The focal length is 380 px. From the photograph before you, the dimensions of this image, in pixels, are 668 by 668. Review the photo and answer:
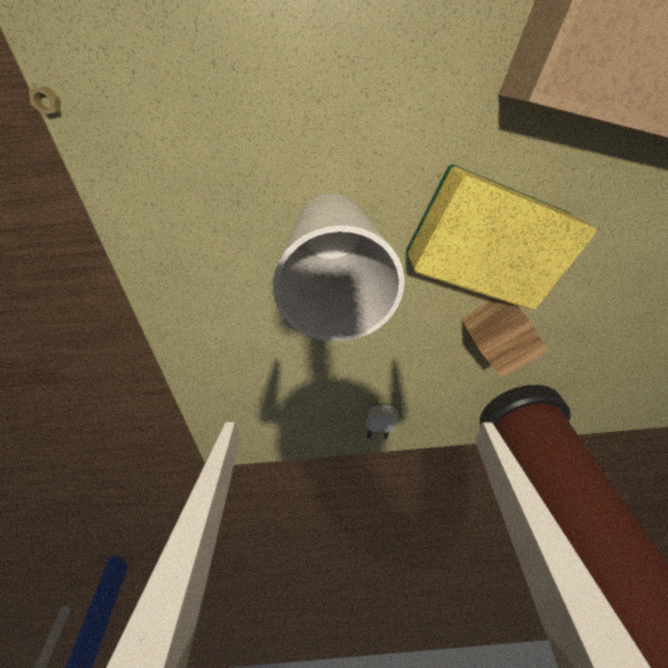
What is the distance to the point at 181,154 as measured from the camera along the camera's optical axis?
0.805ft

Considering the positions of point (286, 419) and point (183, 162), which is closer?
point (183, 162)

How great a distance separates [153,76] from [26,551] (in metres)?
2.783

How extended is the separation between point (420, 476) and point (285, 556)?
3.454ft

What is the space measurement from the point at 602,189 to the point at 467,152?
0.109 m

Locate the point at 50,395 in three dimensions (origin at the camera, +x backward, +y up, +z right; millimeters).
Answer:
(-1389, -227, -1046)

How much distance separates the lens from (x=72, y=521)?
191.1 centimetres

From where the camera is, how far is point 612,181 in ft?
0.886

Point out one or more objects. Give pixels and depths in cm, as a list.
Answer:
- charger (382, 420): 38.6 cm
- nut (38, 103): 22.2 cm
- block (503, 335): 29.5 cm
- cup (336, 272): 27.6 cm
- sponge (495, 239): 25.5 cm

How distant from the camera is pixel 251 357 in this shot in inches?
13.77

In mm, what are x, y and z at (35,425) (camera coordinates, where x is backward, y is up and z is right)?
(-1479, -359, -1175)

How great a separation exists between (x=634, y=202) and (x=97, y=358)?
146.7cm

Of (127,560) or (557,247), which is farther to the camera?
(127,560)

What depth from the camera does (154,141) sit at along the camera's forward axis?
0.240m

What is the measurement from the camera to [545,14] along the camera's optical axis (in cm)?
19.7

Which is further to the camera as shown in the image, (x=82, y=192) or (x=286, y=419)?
(x=286, y=419)

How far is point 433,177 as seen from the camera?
0.262 metres

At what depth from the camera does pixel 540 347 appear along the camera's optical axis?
0.304 metres
